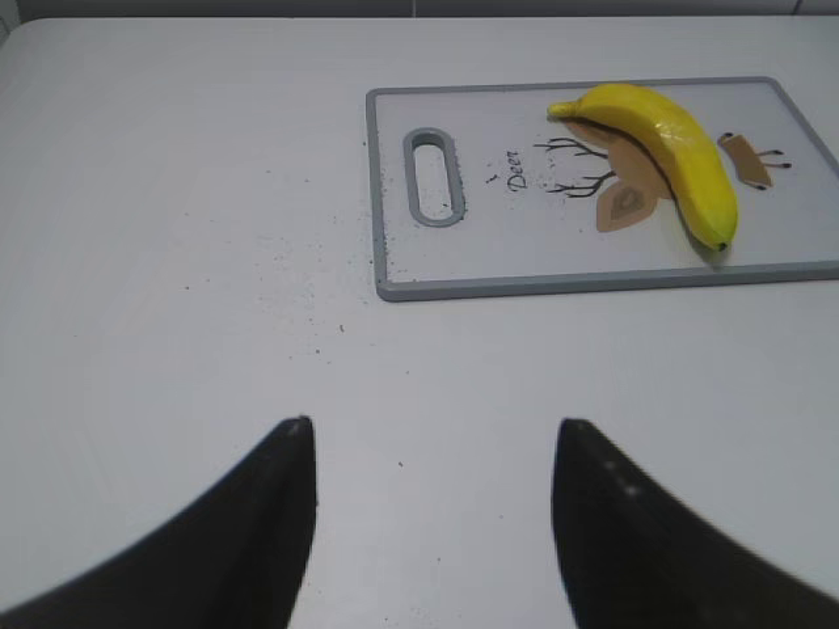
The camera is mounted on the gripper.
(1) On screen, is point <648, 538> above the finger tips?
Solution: no
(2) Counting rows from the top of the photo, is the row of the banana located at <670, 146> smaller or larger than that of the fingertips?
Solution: smaller
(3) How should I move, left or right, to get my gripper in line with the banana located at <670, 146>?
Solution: right
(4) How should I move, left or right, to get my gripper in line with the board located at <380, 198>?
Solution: left
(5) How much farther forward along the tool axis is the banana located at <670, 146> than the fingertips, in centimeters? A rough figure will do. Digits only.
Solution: 37
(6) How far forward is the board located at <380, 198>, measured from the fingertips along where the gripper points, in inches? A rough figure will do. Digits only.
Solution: 15
